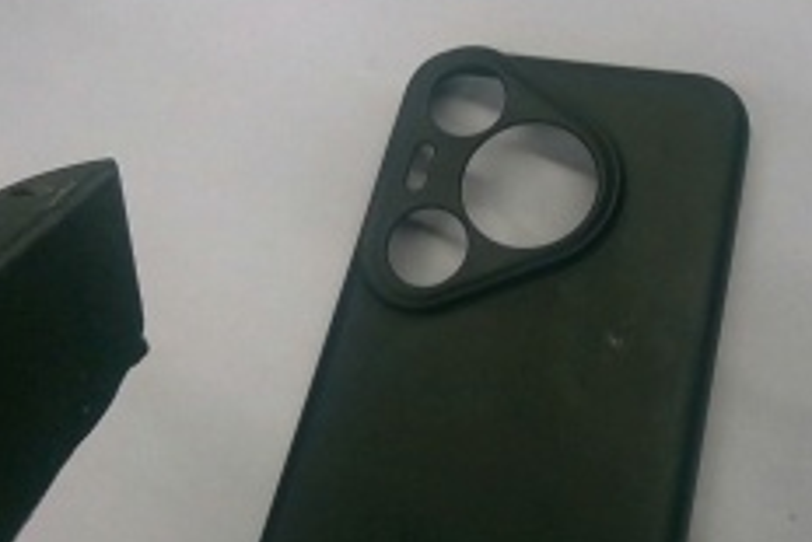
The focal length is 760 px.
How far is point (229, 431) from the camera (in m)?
0.163
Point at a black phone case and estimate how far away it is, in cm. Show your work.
Location: (484, 498)
Endpoints: (333, 325), (710, 384)
Apparent size = sqrt((710 - 333)**2 + (384 - 325)**2) = 382 px
True size ~ 7.4 cm
Depth = focal length * true size / apparent size = 760 * 7.4 / 382 = 14.7 cm
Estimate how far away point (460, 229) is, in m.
0.162
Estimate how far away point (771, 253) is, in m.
0.150
